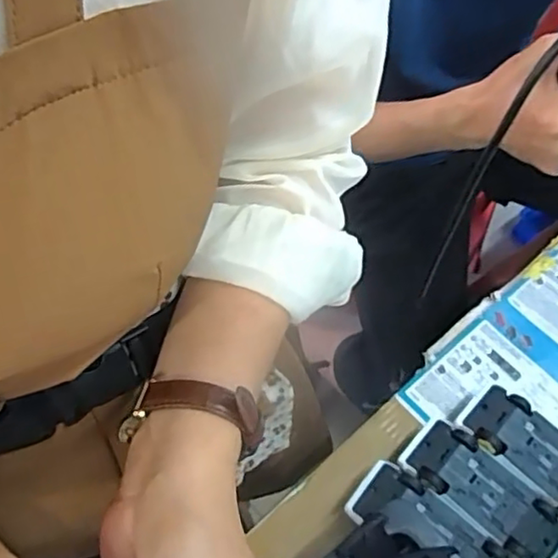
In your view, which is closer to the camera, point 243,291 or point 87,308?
point 87,308

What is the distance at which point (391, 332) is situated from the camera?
0.921 meters

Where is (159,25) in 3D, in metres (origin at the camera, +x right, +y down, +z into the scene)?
(-0.034, -0.072, 0.178)

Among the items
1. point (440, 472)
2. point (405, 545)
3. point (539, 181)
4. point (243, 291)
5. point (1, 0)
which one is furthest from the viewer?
point (539, 181)

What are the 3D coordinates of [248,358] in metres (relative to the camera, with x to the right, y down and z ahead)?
(-0.014, 0.034, 0.274)

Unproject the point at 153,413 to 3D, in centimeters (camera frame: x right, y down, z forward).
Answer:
(-5.2, 5.5, 25.6)

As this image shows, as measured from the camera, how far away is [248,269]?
0.297 m

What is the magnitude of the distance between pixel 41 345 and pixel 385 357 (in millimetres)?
753

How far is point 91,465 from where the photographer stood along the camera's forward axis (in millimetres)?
325

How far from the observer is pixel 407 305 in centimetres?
92.7

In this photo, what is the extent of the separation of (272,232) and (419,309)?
651 mm

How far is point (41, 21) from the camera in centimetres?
16.3

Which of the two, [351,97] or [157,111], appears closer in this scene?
[157,111]

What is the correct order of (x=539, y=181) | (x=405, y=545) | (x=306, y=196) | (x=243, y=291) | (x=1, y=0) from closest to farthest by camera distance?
(x=1, y=0) → (x=243, y=291) → (x=306, y=196) → (x=405, y=545) → (x=539, y=181)

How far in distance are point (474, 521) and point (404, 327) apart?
0.448 m

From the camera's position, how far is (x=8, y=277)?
0.608 feet

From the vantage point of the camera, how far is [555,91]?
0.489 metres

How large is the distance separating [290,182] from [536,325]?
0.386m

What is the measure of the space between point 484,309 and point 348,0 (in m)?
0.409

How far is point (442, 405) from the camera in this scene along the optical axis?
0.562 m

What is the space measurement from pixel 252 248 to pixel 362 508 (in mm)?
281

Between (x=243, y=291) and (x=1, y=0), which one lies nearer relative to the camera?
(x=1, y=0)

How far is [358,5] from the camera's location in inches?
10.80
